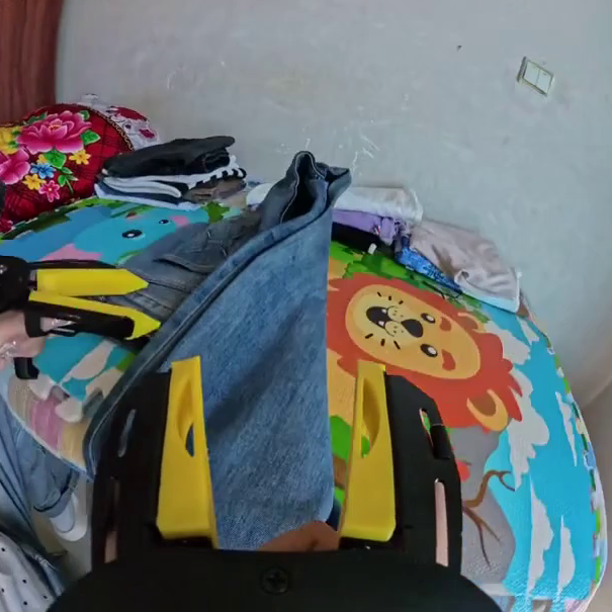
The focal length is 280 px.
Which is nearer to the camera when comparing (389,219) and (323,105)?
(389,219)

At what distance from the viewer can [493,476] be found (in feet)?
0.909

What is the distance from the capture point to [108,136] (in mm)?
813

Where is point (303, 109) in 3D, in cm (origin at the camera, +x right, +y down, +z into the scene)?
(0.9, -70.1, 90.4)

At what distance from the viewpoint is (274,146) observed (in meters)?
0.999

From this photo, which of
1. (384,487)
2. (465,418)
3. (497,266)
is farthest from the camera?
(497,266)

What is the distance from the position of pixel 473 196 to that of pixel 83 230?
119.0cm

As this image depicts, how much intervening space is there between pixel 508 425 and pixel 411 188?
0.832 meters

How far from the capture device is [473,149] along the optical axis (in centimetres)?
80.3

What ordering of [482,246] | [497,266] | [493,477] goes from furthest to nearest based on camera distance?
[482,246] > [497,266] > [493,477]

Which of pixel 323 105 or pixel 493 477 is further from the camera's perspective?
pixel 323 105

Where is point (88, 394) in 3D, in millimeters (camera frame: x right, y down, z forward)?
(-254, 93, 258)

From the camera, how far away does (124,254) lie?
52.0 centimetres

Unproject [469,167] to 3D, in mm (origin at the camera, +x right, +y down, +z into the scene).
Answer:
(553, -484, 839)

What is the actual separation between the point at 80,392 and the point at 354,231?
0.684 m

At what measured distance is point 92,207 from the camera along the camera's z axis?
0.710 meters

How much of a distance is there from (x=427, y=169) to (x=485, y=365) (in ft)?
2.361

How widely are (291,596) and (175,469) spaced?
44mm

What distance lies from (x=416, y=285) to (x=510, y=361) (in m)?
0.275

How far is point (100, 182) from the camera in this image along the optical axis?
76.0 centimetres

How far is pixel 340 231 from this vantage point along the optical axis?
2.459 feet

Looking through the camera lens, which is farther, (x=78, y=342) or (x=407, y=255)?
(x=407, y=255)

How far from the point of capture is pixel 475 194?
876 millimetres
